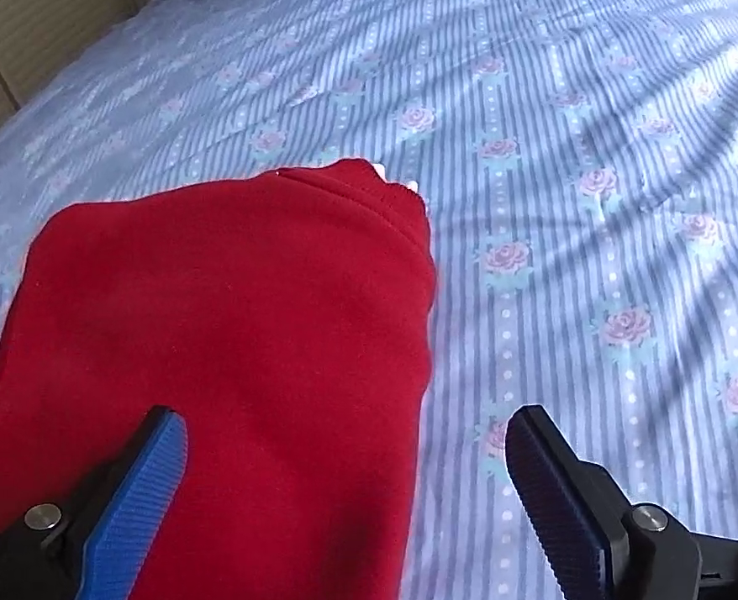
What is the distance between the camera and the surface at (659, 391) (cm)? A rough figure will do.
18 cm

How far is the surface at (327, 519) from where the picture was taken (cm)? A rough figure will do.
13 cm

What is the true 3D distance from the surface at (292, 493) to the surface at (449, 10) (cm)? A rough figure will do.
46 cm

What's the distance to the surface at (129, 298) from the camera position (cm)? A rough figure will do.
17 cm

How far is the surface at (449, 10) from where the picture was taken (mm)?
439 mm

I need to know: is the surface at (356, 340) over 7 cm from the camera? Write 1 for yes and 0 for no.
1

